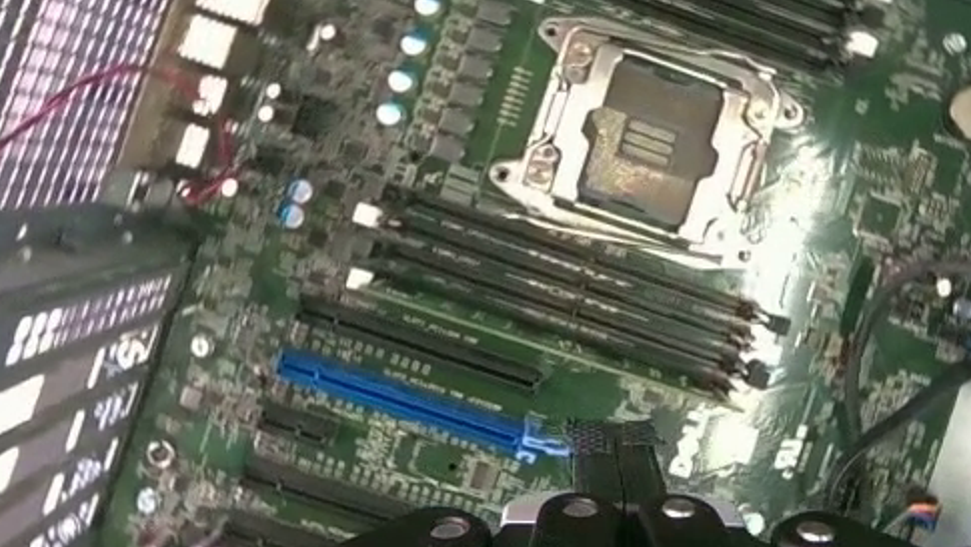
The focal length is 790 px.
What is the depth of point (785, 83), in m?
0.30
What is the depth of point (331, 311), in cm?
27.8
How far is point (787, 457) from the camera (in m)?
0.29
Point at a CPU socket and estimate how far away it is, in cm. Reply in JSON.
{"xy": [651, 133], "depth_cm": 29.1}
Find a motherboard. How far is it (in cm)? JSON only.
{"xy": [595, 147], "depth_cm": 28.9}
